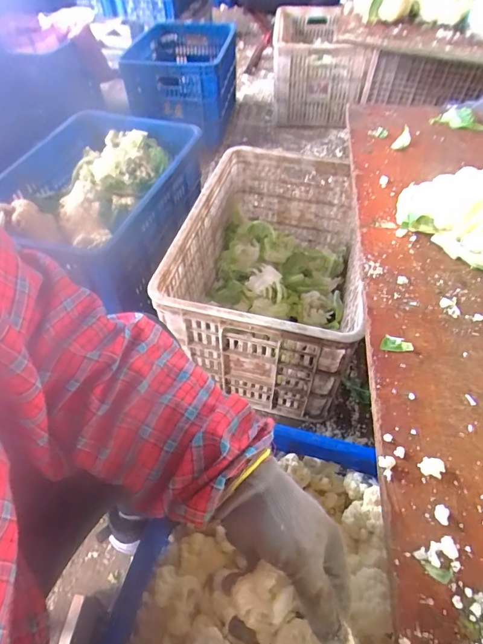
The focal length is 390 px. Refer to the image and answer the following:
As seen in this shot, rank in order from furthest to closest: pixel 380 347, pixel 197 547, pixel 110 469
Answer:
pixel 380 347 > pixel 197 547 > pixel 110 469

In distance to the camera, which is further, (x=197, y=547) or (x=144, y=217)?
(x=144, y=217)

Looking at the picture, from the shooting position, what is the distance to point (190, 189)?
0.966 meters

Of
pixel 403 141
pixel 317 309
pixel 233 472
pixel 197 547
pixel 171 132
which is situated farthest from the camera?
pixel 171 132

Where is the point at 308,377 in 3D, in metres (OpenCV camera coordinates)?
(0.119, 0.099, 0.693)

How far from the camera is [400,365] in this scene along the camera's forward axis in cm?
46.2

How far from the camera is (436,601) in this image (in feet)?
1.031

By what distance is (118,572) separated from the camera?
0.645 meters

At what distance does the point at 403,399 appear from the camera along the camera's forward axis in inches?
17.05

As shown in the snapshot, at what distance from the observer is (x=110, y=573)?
2.111 feet

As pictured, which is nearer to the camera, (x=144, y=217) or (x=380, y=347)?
(x=380, y=347)

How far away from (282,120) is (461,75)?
0.621 metres

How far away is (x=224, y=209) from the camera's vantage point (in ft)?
3.001

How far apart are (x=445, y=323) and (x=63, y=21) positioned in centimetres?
178.3

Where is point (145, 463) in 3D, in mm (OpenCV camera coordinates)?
(-71, 104, 288)

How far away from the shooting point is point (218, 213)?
88.2cm

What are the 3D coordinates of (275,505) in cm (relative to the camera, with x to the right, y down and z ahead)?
(2.3, 12.5, 26.5)

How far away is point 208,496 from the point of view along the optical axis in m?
0.265

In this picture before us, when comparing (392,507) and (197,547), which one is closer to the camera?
(392,507)

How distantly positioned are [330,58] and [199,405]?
162.6 centimetres

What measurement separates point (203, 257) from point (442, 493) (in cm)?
62.9

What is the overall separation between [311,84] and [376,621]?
1612 millimetres

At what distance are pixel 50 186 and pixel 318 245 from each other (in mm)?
724
